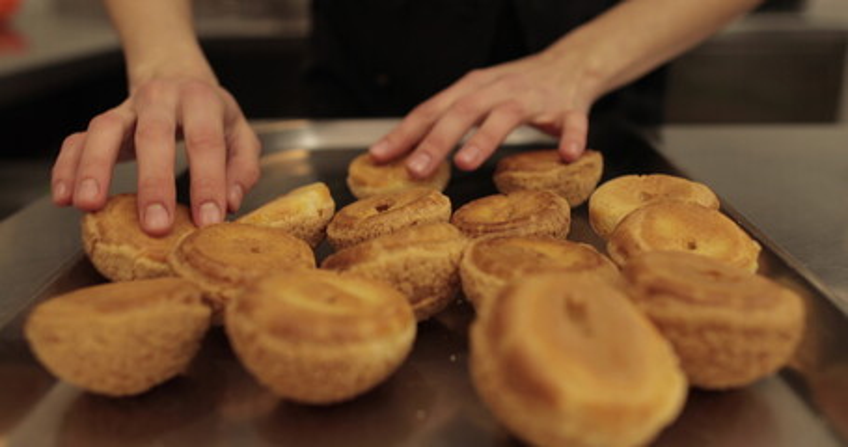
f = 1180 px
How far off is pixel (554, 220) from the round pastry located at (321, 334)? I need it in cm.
18.7
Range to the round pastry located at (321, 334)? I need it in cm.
51.7
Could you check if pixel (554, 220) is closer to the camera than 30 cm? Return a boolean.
False
